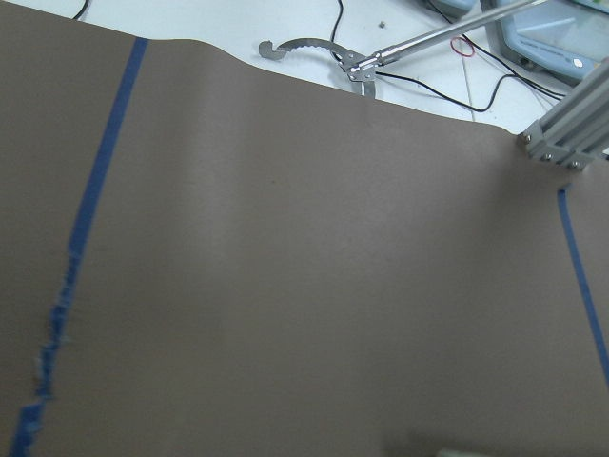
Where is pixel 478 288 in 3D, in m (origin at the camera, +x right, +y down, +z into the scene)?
(0.135, 0.044, 0.345)

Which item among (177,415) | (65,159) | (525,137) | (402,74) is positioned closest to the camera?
(177,415)

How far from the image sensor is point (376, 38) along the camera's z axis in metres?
0.630

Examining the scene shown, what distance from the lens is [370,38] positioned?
0.627 metres

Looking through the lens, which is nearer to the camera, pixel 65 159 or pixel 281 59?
pixel 65 159

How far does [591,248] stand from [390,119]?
21.9 cm

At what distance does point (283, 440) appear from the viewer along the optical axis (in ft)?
0.845

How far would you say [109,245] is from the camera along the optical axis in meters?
0.282

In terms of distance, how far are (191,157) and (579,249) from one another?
34.6 cm

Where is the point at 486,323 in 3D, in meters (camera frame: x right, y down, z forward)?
(0.136, 0.069, 0.332)

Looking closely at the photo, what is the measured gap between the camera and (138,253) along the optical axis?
0.284 m

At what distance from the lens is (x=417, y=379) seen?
0.296 m

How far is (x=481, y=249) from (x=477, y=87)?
376 millimetres

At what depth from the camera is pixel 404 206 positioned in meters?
0.365

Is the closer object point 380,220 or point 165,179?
point 165,179

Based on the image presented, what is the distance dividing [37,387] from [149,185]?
141 millimetres

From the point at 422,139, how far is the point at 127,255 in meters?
0.272

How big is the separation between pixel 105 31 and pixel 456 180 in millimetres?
322

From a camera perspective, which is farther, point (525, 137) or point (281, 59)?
point (281, 59)

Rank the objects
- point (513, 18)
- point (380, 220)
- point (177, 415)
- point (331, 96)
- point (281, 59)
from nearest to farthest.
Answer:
1. point (177, 415)
2. point (380, 220)
3. point (331, 96)
4. point (281, 59)
5. point (513, 18)

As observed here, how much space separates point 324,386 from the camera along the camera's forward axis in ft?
0.915

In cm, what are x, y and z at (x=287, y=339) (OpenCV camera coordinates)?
(-1.1, 7.0, 28.6)

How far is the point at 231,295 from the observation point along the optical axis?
289mm
